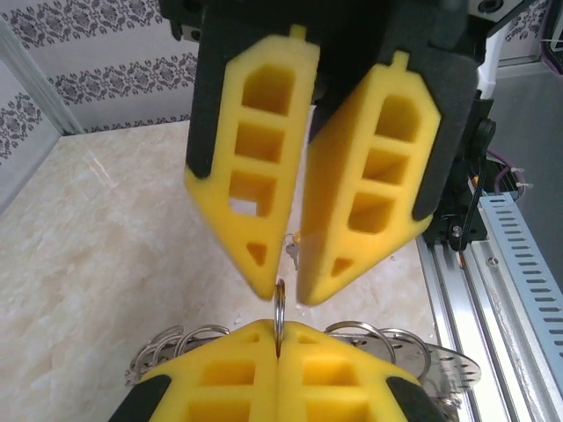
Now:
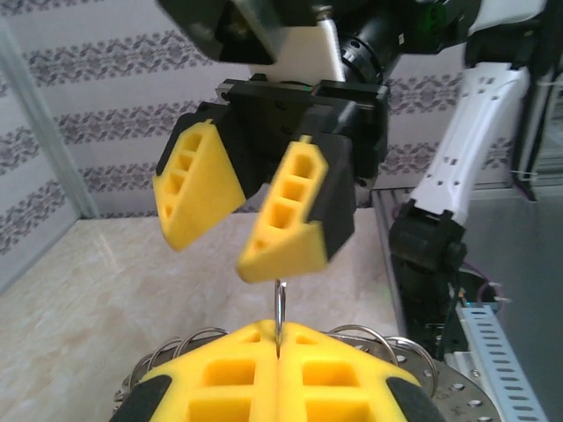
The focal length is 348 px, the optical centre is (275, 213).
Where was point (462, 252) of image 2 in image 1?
[491, 133]
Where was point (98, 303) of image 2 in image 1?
[96, 220]
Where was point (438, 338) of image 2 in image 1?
[455, 228]
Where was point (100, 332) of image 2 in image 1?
[104, 249]
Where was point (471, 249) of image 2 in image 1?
[491, 134]
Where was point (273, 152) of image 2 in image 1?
moved
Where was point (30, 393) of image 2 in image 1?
[45, 310]
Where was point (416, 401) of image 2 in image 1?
on the gripper
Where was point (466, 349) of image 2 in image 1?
[484, 238]
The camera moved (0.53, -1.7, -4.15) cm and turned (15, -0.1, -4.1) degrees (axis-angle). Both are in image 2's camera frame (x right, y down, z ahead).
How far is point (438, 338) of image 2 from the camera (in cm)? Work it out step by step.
Match in image 1: (455, 228)
Lens distortion: small
Without the rotation = (455, 228) rotated by (-15, 0.1, 4.1) degrees = (460, 336)
Parallax in x = 460 - 438 = 22 px
Pixels from centre = 460 - 275 = 185 px
Depth = (focal length × move right - pixels from centre × move ahead) / parallax = (348 × 0.53 - 185 × (-4.15)) / 22 = (184.44 - (-767.75)) / 22 = 952.19 / 22 = 43.3 cm
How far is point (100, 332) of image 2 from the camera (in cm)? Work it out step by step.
Match in image 1: (104, 249)
Lens distortion: small
Without the rotation = (104, 249) rotated by (-15, 0.1, 4.1) degrees = (89, 332)
Parallax in x = 89 - 100 = -11 px
Pixels from centre = 89 - 275 = -186 px
Depth = (focal length × move right - pixels from centre × move ahead) / parallax = (348 × 0.53 - (-186) × (-4.15)) / (-11) = (184.44 - 771.9) / (-11) = -587.46 / (-11) = 53.4 cm
